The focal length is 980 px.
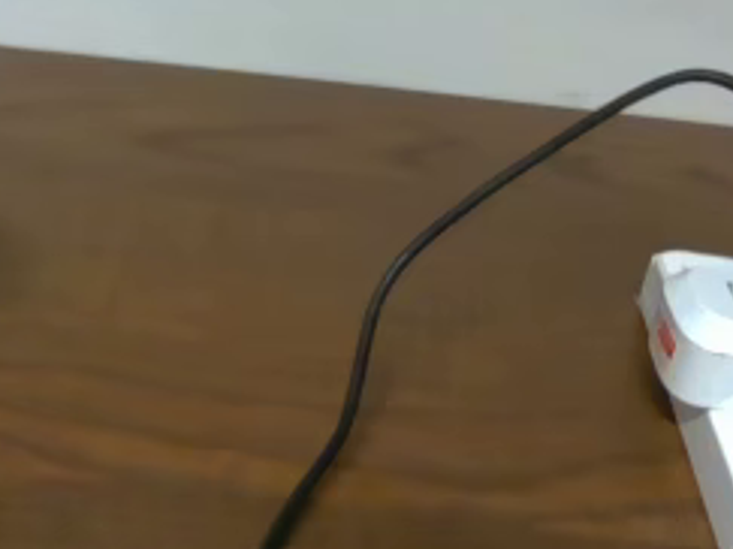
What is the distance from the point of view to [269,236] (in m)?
0.450

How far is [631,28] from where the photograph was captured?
1.860 ft

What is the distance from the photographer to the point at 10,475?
1.037ft

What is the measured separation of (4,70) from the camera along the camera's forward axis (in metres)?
0.579

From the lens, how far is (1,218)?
1.451ft

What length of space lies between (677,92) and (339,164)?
8.96 inches

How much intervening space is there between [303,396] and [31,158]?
0.731ft

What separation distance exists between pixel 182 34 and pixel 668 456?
38.1cm

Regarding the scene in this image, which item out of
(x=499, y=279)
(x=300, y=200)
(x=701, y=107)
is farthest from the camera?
(x=701, y=107)

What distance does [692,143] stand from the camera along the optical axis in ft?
1.896

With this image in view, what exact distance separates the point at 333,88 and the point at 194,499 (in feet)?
1.102

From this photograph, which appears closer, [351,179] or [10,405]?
[10,405]

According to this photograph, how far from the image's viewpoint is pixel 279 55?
1.925ft

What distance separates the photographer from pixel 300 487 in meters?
0.320

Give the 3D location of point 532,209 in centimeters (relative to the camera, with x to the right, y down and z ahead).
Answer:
(8.4, -3.3, 49.4)

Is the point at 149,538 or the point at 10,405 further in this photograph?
the point at 10,405

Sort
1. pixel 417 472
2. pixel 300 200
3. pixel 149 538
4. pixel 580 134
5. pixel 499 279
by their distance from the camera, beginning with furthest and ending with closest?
1. pixel 580 134
2. pixel 300 200
3. pixel 499 279
4. pixel 417 472
5. pixel 149 538

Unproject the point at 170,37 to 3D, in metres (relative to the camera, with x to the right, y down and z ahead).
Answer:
(-0.117, -0.142, 0.585)

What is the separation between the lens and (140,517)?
306 millimetres

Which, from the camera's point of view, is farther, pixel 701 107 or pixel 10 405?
pixel 701 107

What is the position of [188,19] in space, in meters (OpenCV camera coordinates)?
(-0.105, -0.151, 0.578)

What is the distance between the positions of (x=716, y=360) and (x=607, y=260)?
123 millimetres

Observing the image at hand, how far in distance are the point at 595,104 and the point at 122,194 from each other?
0.292m
